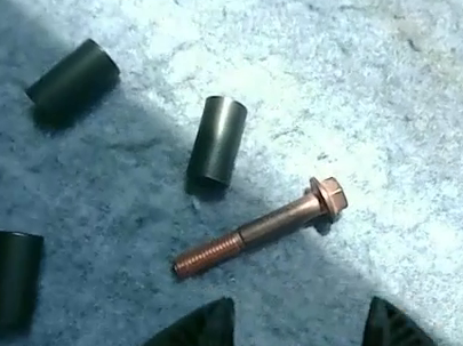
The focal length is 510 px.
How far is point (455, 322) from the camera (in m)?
0.220
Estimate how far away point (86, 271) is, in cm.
20.7
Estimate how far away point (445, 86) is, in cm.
23.4
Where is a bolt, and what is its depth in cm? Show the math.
Position in the image: (324, 200)
Edge pixels: (179, 255), (342, 191)
Size in the image = √((342 - 179)² + (255 - 191)²) = 175 px
Actual size ≈ 7.0 cm
Distance = focal length · actual size / size in the image = 510 · 7.0 / 175 = 20.4 cm
